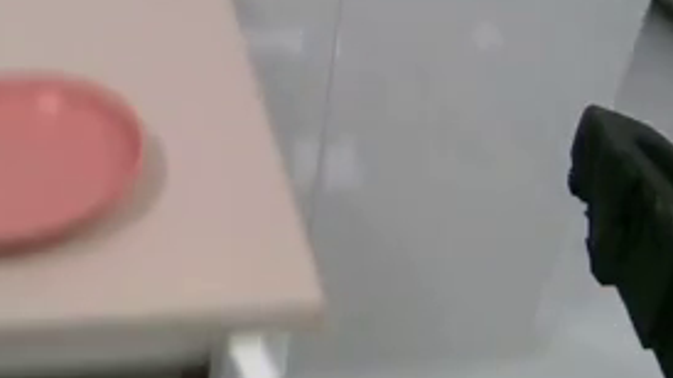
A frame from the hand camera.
1. In this picture, how far from the camera is pixel (517, 371)? No need to be exact. Don't use digits.
one thousand three hundred eighty-six millimetres
2. Which of pixel (364, 374) and pixel (278, 300) is at the greater distance from the camera?
pixel (364, 374)
3. Find which of pixel (271, 246) and pixel (544, 236) lies farther from the camera.
pixel (544, 236)
4. Give the range difference of pixel (480, 87) relative to pixel (101, 84). No need to be exact. Don't use digits.
five hundred sixty-three millimetres
5. What distance is there between pixel (480, 87) and pixel (544, 236)? No need to be exact. Don't use digits.
three hundred thirty-five millimetres
